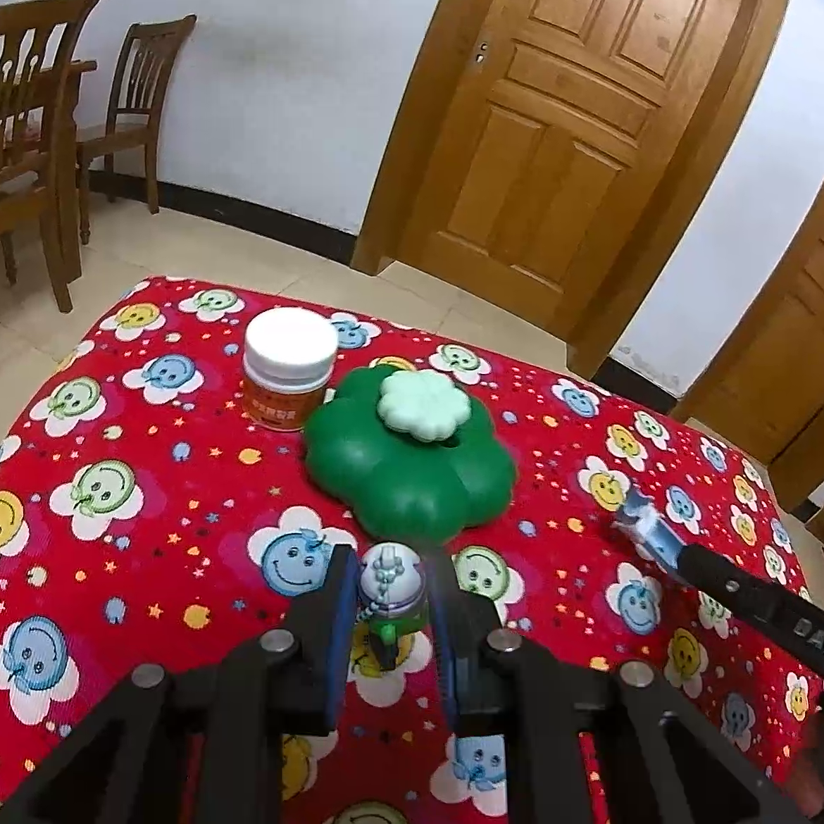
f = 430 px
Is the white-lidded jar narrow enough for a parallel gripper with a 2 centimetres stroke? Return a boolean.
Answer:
False
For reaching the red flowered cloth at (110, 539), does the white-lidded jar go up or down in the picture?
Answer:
Down
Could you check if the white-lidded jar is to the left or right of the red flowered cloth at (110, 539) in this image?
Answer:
Right
